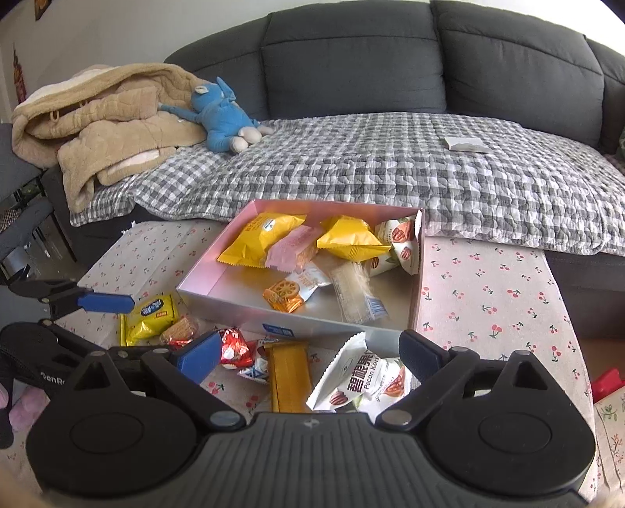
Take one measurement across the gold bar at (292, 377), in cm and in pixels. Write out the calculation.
Actual size ≈ 3.3 cm
Edges: (269, 380), (310, 376)
Apparent size = √((310 - 269)² + (380 - 376)²) = 41 px
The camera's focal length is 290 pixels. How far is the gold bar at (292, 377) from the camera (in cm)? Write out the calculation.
Depth = focal length · actual size / apparent size = 290 · 3.3 / 41 = 23.3 cm
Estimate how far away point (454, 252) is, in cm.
34.7
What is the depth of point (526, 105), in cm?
55.8
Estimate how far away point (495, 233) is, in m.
0.34
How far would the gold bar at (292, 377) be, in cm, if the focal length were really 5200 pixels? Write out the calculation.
Depth = focal length · actual size / apparent size = 5200 · 3.3 / 41 = 418.5 cm
